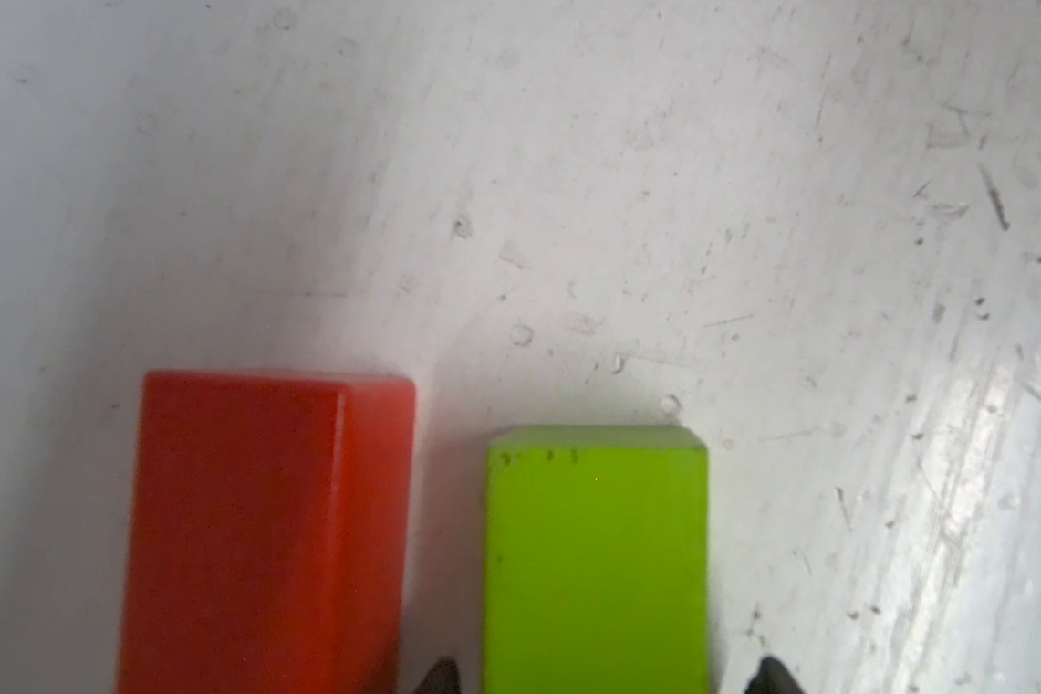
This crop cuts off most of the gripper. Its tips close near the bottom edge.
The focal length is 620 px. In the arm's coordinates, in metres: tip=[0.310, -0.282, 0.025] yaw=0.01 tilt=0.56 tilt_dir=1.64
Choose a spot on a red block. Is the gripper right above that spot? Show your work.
Red block: pixel (275, 459)
Going straight down, the gripper lands at: (603, 684)
Error right in the image ≈ -0.043 m
Error up in the image ≈ 0.034 m
Image right, in the arm's axes = (cos(yaw), sin(yaw)) = (cos(0.01), sin(0.01)) = (1.000, 0.010)
Image up, in the arm's axes = (-sin(yaw), cos(yaw)) = (-0.010, 1.000)
Move = error right × image right + error up × image up = -0.043 × (1.000, 0.010) + 0.034 × (-0.010, 1.000) = (-0.043, 0.034) m
New position = tip + move = (0.310, -0.282) + (-0.043, 0.034) = (0.267, -0.248) m
Length of the move = √((-0.043)² + 0.034²) = 0.055 m
Lined up (within 0.02 m)? 0.055 ≥ 0.02, so no
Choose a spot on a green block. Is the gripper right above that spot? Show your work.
Green block: pixel (598, 646)
Going straight down, the gripper lands at: (603, 684)
Error right in the image ≈ 0.000 m
Error up in the image ≈ 0.012 m
Image right, in the arm's axes = (cos(yaw), sin(yaw)) = (cos(0.01), sin(0.01)) = (1.000, 0.010)
Image up, in the arm's axes = (-sin(yaw), cos(yaw)) = (-0.010, 1.000)
Move = error right × image right + error up × image up = 0.000 × (1.000, 0.010) + 0.012 × (-0.010, 1.000) = (0.000, 0.012) m
New position = tip + move = (0.310, -0.282) + (0.000, 0.012) = (0.310, -0.270) m
Length of the move = √(0.000² + 0.012²) = 0.012 m
Lined up (within 0.02 m)? 0.012 < 0.02, so yes
